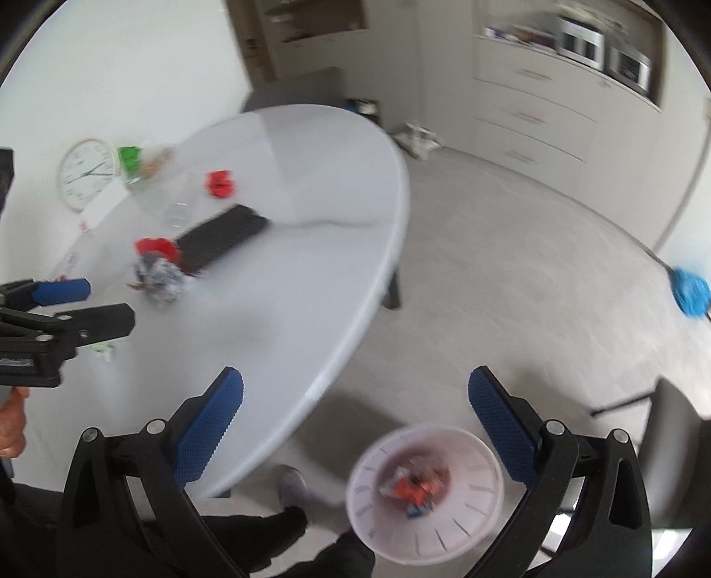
Out of the spot at pixel column 367, row 506 and the spot at pixel column 154, row 314, the one further from the camera is the spot at pixel column 367, row 506.
How much farther the spot at pixel column 412, row 416 is than the spot at pixel column 338, row 348 from the camera: 24.1 inches.
The spot at pixel column 154, row 314 and the spot at pixel column 367, row 506 are 19.3 inches apart.
